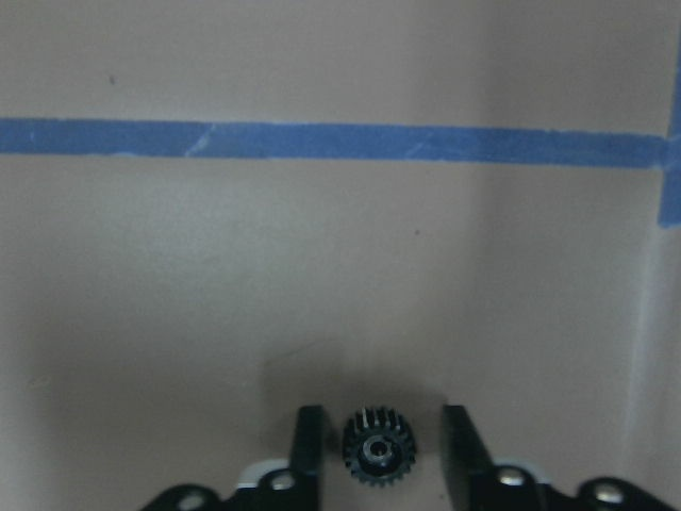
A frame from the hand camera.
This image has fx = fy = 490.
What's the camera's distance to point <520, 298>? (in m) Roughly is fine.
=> 0.15 m
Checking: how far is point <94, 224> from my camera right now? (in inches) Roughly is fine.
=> 6 in
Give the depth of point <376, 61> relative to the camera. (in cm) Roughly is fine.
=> 14 cm
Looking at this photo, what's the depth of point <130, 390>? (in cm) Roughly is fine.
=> 15 cm
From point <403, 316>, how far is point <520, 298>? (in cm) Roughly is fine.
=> 4 cm
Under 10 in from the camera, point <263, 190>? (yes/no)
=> yes
